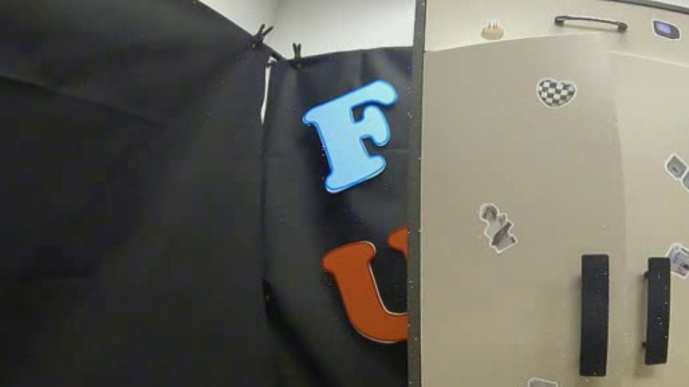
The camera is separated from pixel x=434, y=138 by 54.3 centimetres.
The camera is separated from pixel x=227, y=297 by 103.0 centimetres.
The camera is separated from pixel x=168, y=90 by 92.5 centimetres.
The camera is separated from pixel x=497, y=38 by 56.4 centimetres.
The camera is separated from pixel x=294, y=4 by 180.9 centimetres.
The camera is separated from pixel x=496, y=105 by 51.4 centimetres.
